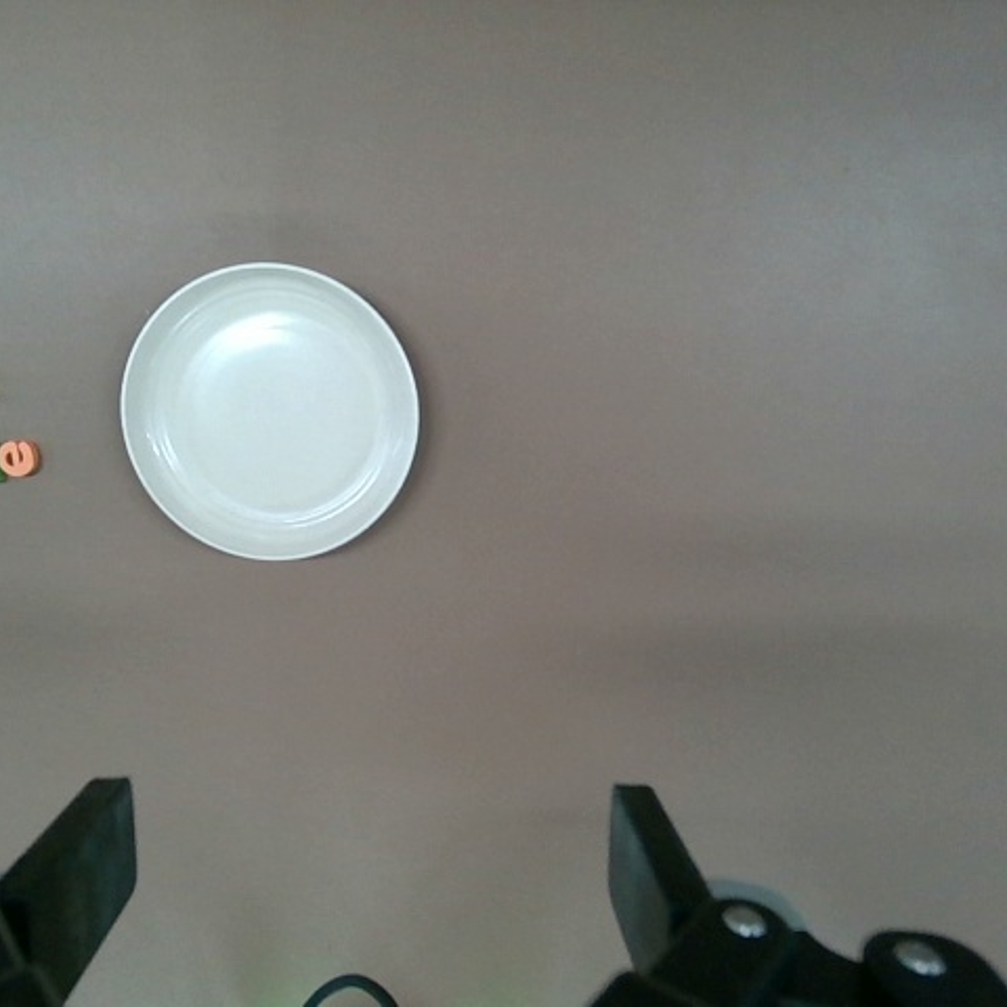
I'm about to grab the plate at x=267, y=393. How wide is it? Tell me briefly. Roughly 199 mm.
